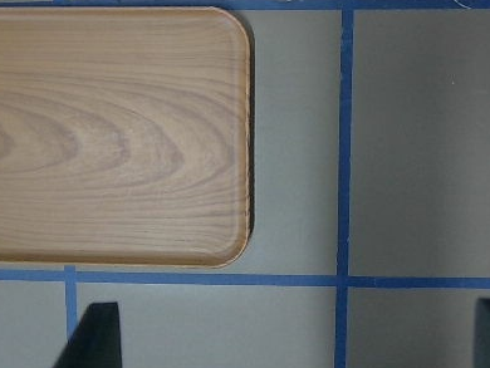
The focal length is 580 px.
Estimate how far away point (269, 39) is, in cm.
49.1
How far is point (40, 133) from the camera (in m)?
0.510
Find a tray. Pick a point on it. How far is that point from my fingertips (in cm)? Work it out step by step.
Where the fingertips would meet: pixel (293, 315), depth ≈ 16.0 cm
Tray: pixel (70, 136), depth ≈ 50.9 cm
Ahead = object depth - fingertip depth = 50.9 - 16.0 = 34.9 cm
Right of the fingertips ≈ -16.7 cm
Down from the fingertips ≈ -3.1 cm
Distance = √(ahead² + right² + down²) = √(34.9² + (-16.7)² + (-3.1)²) = 38.8 cm
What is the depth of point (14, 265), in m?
0.527
